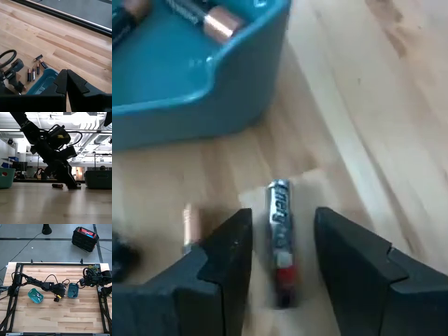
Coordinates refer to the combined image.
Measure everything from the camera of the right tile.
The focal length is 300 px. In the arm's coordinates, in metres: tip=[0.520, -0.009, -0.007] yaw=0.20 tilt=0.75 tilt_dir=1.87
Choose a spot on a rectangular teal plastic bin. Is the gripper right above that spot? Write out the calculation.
Rectangular teal plastic bin: pixel (241, 75)
Going straight down, the gripper lands at: (288, 223)
Offset right in the image: about -0.011 m
Offset up in the image: about 0.033 m
Image right, in the arm's axes = (cos(yaw), sin(yaw)) = (cos(0.20), sin(0.20)) = (0.980, 0.199)
Image up, in the arm's axes = (-sin(yaw), cos(yaw)) = (-0.199, 0.980)
Move = offset right * image right + offset up * image up = -0.011 * (0.980, 0.199) + 0.033 * (-0.199, 0.980) = (-0.017, 0.030) m
New position = tip + move = (0.520, -0.009) + (-0.017, 0.030) = (0.503, 0.021) m
Length of the move = sqrt((-0.017)^2 + 0.030^2) = 0.034 m
Lined up (within 0.02 m)? 0.034 >= 0.02, so no
